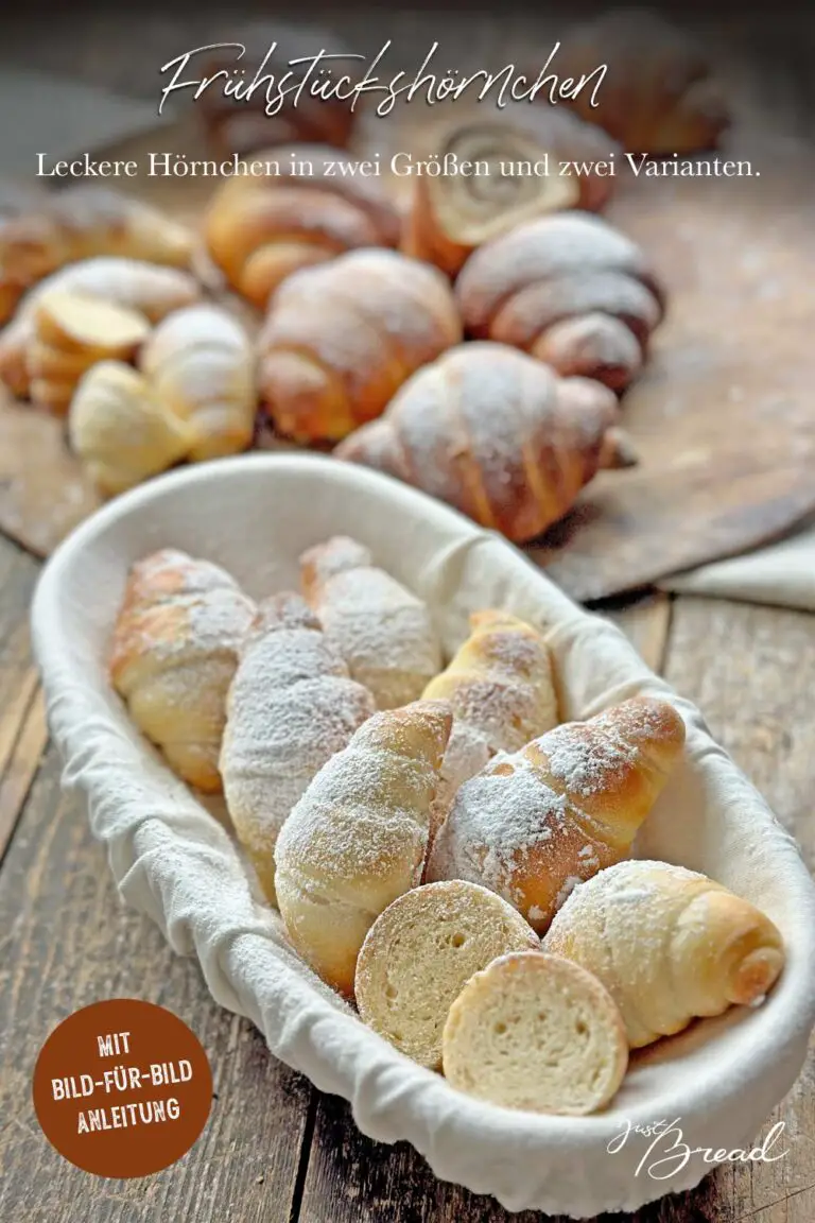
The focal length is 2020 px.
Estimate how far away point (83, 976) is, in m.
0.592
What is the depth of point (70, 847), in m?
0.634
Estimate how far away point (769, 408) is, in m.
0.801
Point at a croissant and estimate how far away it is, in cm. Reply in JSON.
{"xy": [283, 724], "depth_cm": 56.7}
